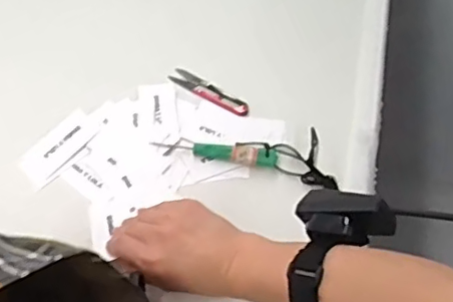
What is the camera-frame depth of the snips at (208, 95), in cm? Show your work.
Edge pixels: (174, 73), (248, 113)
Real size across the view ≈ 10.0 cm
Apparent size = √((248 − 174)² + (113 − 73)²) = 84 px
Focal length ≈ 590 px
Depth = focal length × real size / apparent size = 590 × 10.0 / 84 = 70.2 cm
